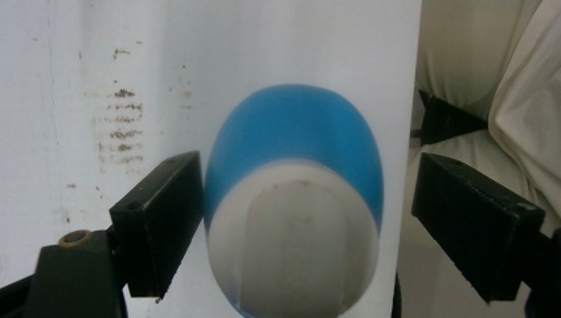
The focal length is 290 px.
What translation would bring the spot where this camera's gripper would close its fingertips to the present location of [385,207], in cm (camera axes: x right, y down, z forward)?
(8.0, 3.3, 13.0)

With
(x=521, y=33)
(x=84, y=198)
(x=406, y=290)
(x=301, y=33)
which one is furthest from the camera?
(x=406, y=290)

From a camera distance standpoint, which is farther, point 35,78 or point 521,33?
point 521,33

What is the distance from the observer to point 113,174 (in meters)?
0.249

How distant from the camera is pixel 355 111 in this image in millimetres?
234

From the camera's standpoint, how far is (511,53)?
0.342 meters

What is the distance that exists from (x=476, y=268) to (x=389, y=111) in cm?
17.7

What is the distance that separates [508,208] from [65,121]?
301 millimetres

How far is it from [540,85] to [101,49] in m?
0.455

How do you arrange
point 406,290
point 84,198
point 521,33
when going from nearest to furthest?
1. point 84,198
2. point 521,33
3. point 406,290

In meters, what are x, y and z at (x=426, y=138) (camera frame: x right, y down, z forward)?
(0.256, -0.037, 0.502)

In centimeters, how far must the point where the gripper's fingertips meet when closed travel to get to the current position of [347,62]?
15.1

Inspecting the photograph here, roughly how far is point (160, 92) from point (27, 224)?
0.174 meters

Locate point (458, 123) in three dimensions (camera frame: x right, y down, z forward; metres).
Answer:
(0.287, -0.057, 0.462)

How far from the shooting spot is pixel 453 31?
0.353 metres

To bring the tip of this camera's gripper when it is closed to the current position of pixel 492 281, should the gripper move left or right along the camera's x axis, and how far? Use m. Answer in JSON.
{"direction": "right", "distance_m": 0.043}

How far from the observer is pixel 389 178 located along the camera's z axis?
241 mm

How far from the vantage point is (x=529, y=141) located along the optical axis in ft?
1.079

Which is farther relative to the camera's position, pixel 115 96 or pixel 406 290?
pixel 406 290

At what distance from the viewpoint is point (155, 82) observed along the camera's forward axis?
0.238 metres

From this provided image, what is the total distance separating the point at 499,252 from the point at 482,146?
386mm

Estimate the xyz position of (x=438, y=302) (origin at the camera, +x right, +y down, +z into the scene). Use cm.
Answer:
(51.8, 47.1, 93.6)

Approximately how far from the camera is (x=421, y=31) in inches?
14.27

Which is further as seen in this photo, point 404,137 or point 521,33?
point 521,33

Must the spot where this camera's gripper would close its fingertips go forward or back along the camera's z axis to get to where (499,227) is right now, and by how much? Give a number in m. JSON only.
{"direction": "back", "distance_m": 0.046}

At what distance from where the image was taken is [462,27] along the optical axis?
349 millimetres

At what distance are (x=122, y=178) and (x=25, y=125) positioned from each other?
94 millimetres
